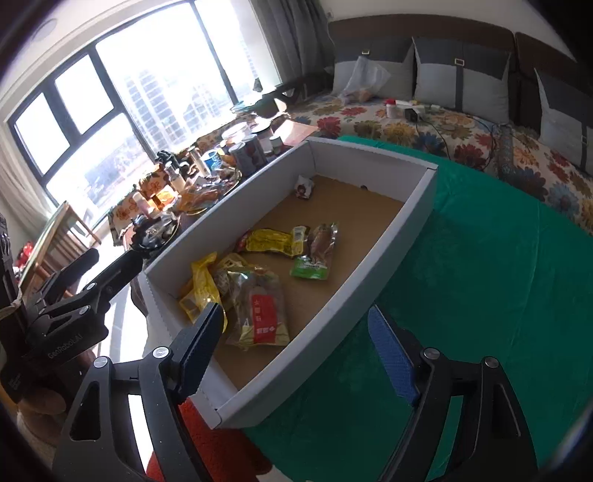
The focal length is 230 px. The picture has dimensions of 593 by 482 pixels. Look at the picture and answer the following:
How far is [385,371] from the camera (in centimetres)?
25.0

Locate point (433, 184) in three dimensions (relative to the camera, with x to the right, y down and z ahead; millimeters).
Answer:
(240, -106, 333)

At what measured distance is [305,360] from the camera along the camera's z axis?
0.236m

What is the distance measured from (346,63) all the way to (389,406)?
1.656 meters

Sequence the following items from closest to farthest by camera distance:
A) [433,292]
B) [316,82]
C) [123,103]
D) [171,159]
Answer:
[433,292] < [171,159] < [316,82] < [123,103]

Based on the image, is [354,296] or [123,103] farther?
[123,103]

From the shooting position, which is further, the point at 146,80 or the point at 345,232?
the point at 146,80

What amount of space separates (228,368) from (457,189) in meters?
0.575

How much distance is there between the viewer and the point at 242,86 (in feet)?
8.160

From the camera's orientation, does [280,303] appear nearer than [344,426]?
No

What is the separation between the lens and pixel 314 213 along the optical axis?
0.486 m

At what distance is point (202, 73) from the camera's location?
214.3cm

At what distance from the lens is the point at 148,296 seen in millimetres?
332

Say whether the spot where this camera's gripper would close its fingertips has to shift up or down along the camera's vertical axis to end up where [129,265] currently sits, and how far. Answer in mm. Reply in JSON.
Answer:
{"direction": "up", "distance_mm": 22}

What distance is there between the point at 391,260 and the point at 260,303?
198mm

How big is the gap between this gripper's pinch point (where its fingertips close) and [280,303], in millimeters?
219

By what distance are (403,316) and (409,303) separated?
0.072 ft

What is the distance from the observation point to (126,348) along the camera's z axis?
140.6 cm

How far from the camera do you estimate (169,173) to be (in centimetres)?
77.2

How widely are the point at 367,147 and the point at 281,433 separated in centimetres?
50.8

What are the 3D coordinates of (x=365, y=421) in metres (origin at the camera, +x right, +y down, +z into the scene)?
(0.089, 0.218, 0.214)

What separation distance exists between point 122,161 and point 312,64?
91.70 inches

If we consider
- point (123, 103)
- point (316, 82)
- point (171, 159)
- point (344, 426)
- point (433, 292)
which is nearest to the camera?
point (344, 426)

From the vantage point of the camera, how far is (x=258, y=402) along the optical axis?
0.206 meters

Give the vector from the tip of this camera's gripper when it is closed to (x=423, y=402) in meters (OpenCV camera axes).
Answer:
(0.037, 0.010, -0.081)

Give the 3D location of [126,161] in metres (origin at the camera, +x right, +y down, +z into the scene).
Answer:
(-2.004, -1.012, 2.071)

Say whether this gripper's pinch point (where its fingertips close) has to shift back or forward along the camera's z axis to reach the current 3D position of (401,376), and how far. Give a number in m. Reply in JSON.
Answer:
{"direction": "back", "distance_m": 0.061}
